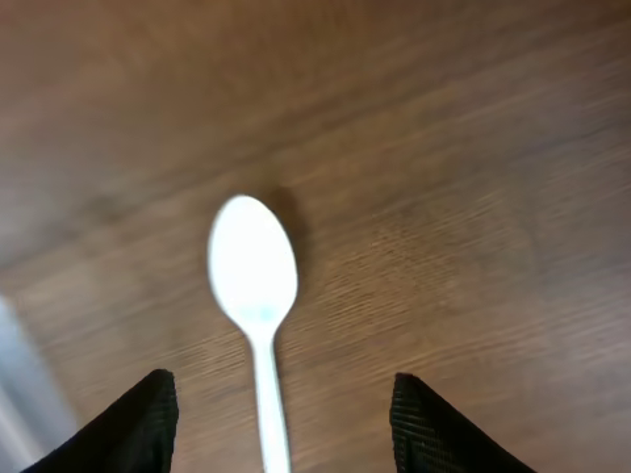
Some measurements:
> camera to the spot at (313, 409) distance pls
~21.1 centimetres
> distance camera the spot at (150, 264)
~19.7 centimetres
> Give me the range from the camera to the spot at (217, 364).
~20.6 centimetres
